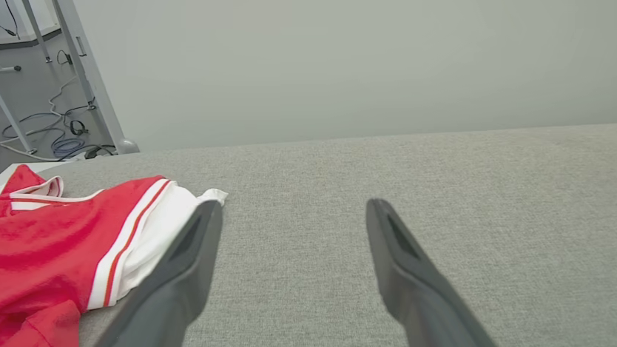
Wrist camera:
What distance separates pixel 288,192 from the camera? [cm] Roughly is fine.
36

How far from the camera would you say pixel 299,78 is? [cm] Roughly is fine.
65

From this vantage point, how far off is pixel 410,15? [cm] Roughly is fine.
58

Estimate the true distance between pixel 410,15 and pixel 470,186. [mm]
342

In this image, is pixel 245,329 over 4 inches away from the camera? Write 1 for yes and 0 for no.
1

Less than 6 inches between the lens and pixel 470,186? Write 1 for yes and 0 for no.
0

